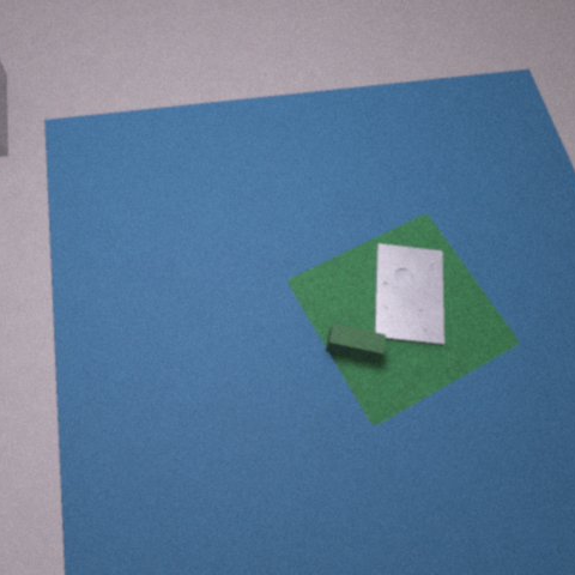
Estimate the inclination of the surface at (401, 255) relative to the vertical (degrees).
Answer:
90°
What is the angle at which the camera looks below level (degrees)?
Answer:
67°
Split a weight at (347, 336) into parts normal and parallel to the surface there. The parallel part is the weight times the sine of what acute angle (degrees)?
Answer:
0°
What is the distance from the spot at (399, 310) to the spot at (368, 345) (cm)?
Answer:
13 cm
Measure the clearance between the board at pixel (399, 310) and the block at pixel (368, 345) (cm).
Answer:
1 cm
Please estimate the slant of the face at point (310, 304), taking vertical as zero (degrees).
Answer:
90°
